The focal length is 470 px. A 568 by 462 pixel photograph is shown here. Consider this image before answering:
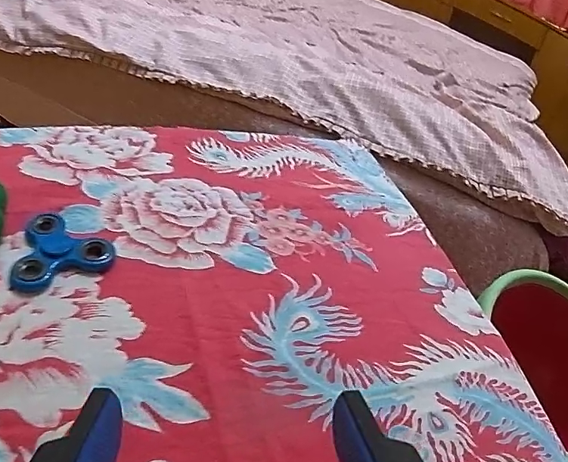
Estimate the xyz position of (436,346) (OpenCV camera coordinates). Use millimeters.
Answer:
(109, 79, 309)

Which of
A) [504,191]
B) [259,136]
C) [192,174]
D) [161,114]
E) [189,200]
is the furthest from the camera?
[161,114]

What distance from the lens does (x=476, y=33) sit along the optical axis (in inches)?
101.93

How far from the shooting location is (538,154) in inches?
31.05

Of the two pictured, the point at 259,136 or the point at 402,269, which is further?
the point at 259,136

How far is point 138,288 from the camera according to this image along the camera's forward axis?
282mm

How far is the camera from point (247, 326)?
0.281 meters

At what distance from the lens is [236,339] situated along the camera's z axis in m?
0.270

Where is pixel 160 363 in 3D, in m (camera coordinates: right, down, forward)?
(-0.068, 0.073, 0.244)

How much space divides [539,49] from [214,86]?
250.8cm

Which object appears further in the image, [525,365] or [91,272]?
[525,365]

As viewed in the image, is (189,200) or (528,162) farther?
(528,162)

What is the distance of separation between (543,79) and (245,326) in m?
2.881

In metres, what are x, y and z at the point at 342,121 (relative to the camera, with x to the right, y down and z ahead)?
(0.103, -0.190, 0.791)

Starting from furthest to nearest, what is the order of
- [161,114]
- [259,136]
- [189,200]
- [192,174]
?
[161,114], [259,136], [192,174], [189,200]

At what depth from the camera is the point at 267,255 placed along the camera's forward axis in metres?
0.339

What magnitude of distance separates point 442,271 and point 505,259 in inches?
16.45

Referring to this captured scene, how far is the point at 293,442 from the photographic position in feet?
0.742

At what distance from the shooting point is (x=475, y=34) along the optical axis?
259.5cm

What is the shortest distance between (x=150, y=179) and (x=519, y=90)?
4.475 feet

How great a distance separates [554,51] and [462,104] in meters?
2.150

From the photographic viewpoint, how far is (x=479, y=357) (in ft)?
1.021

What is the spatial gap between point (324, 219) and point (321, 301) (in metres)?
0.098
